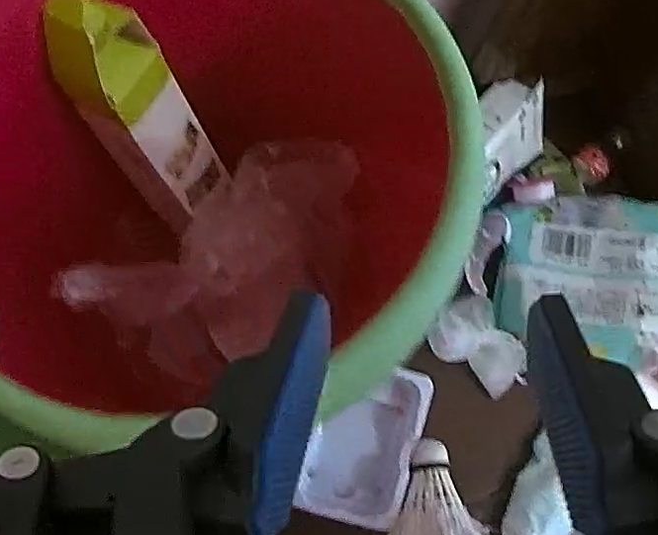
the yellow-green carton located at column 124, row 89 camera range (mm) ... 265
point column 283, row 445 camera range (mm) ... 94
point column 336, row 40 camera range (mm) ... 282
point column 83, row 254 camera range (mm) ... 346
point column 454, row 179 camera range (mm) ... 202
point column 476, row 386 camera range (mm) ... 445
